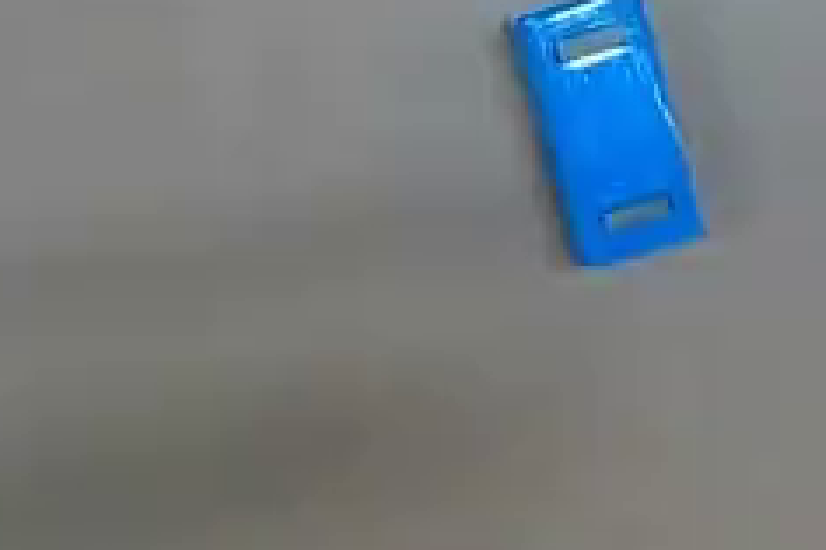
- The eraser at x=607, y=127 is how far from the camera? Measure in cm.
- 55 cm from the camera.
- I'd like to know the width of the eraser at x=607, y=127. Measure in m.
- Close to 0.06 m.
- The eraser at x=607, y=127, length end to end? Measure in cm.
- Roughly 11 cm.
